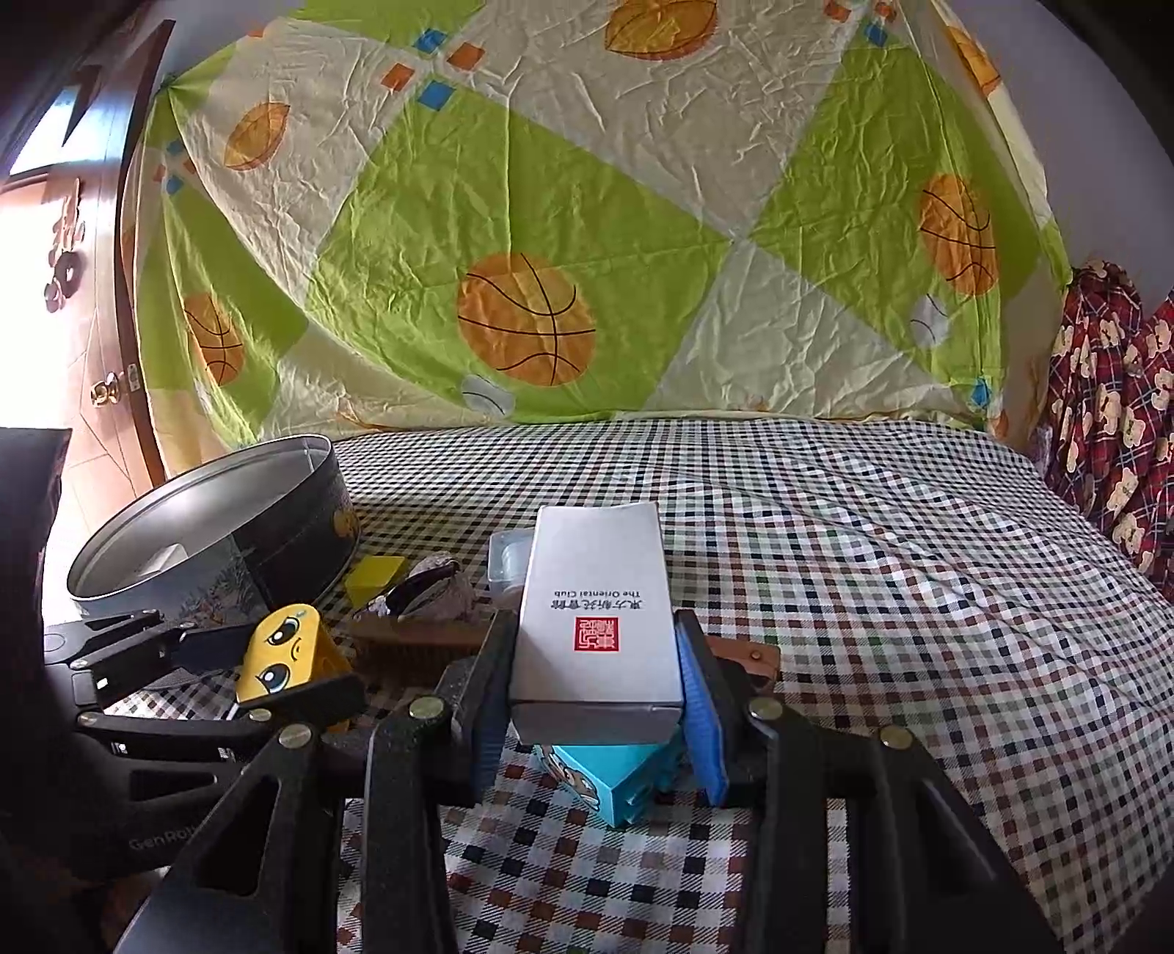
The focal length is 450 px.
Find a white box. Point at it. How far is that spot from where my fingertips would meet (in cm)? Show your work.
Where the fingertips would meet: pixel (596, 629), depth ≈ 12.9 cm
White box: pixel (599, 624), depth ≈ 11.1 cm
Ahead = object depth - fingertip depth = 11.1 - 12.9 = -1.8 cm
Right of the fingertips ≈ 0.1 cm
Down from the fingertips ≈ -0.7 cm
Straight-line distance = √(ahead² + right² + down²) = √((-1.8)² + 0.1² + (-0.7)²) = 1.9 cm
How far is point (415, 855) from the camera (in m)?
0.043
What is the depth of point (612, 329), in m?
0.463
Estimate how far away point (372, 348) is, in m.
0.499
